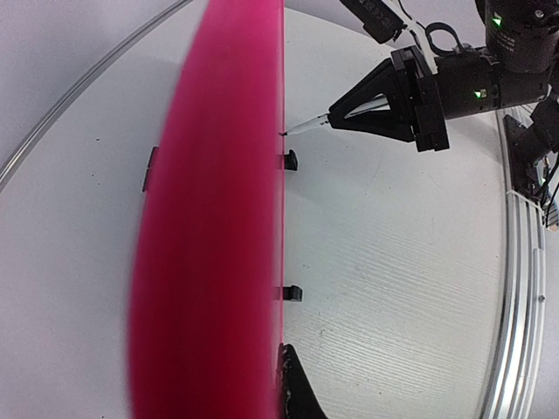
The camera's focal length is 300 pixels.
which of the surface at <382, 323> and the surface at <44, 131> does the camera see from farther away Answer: the surface at <44, 131>
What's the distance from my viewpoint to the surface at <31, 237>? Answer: approximately 28.2 centimetres
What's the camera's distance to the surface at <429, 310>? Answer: approximately 30.0 centimetres
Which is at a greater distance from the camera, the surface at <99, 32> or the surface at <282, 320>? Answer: the surface at <99, 32>
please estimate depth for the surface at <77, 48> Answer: approximately 38.3 centimetres
